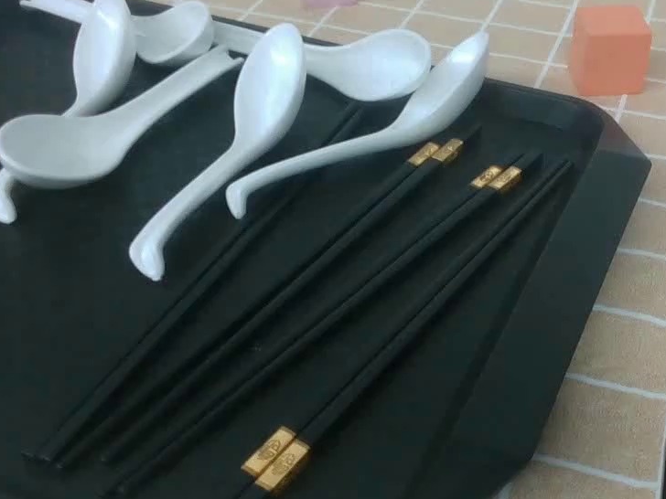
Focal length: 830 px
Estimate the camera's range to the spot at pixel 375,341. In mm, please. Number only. 313
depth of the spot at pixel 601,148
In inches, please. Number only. 14.3
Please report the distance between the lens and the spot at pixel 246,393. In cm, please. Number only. 29.9
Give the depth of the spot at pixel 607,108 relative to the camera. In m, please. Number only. 0.446
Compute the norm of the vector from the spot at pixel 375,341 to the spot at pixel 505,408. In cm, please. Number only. 7.1
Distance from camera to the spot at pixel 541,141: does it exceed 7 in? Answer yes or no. yes
